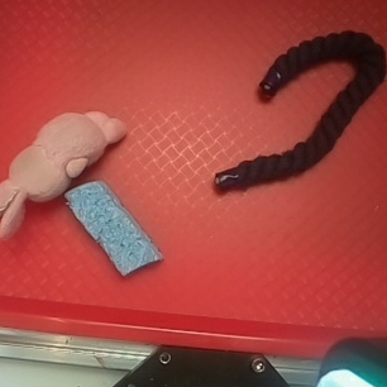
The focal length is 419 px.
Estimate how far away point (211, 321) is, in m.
0.280
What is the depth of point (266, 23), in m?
0.301
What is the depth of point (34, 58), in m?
0.302
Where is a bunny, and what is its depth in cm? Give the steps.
Position in the image: (52, 162)
Edge pixels: (29, 146), (67, 187)
Size in the image = sqrt((67 - 29)**2 + (187 - 146)**2) = 56 px
Real size ~ 3.4 cm
Distance from the camera = focal length * real size / size in the image = 419 * 3.4 / 56 = 25.4 cm
